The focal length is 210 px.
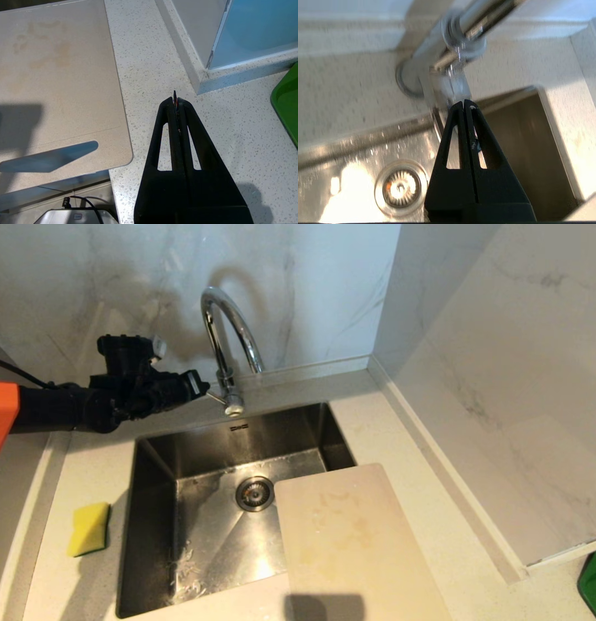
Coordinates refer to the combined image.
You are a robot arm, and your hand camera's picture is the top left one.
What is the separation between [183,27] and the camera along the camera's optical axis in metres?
0.371

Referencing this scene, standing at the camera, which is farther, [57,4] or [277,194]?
[57,4]

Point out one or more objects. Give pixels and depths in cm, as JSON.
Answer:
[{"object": "board", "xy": [43, 91], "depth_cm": 36.3}, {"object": "counter", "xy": [234, 138], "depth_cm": 32.5}]

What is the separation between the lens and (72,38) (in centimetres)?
41.5

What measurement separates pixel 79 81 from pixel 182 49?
18.7cm

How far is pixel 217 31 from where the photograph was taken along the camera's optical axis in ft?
0.876

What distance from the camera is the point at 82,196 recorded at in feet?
3.405

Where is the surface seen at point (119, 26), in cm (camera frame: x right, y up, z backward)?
(-6.0, 17.7, -43.7)

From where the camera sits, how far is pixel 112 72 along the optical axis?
38.0 centimetres

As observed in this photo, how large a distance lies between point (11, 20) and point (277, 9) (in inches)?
19.10

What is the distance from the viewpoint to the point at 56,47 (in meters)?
0.406

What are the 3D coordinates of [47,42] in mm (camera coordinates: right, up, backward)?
(-196, 135, -412)

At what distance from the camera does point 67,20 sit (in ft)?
1.433

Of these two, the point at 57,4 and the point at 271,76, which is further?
the point at 57,4

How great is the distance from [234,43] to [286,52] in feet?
0.400

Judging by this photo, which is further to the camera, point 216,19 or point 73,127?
point 73,127

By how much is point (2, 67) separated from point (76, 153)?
0.220m

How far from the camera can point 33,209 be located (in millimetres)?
1029
